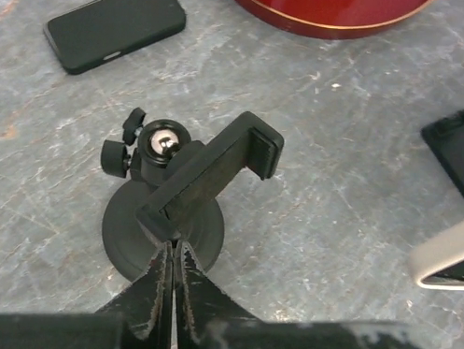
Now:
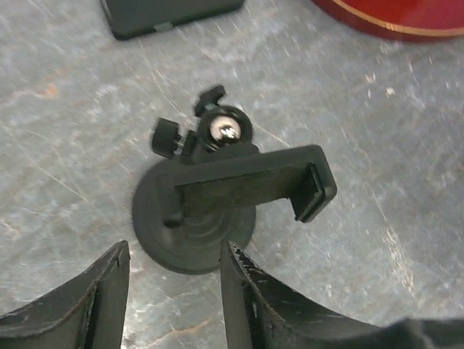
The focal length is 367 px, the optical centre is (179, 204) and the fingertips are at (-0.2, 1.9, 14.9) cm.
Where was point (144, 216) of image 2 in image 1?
[114, 240]
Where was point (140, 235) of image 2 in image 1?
[113, 259]
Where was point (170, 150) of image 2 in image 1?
[121, 169]
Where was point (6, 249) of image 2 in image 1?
out of view
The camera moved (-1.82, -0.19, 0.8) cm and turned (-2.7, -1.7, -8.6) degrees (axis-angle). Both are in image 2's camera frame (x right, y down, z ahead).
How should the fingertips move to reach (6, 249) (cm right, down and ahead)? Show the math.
In image 1: out of view, so can't triangulate
Depth by eye ≈ 32.5 cm
Right of the camera ≈ -15.5 cm
Down from the camera ≈ 4.0 cm
Offset = (right, down, depth) - fingertips = (-15.5, 4.0, 32.5) - (-0.2, 1.9, 14.9) = (-15.3, 2.1, 17.6) cm
If I closed now, would that point be between the fingertips? no
